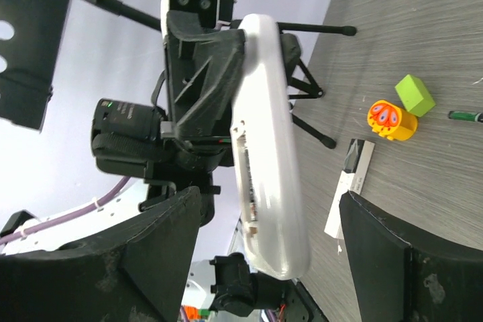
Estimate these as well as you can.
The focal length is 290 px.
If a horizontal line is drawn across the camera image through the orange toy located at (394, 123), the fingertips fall below it.
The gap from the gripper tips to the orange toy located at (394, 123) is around 0.277 metres.
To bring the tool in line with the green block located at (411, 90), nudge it right.
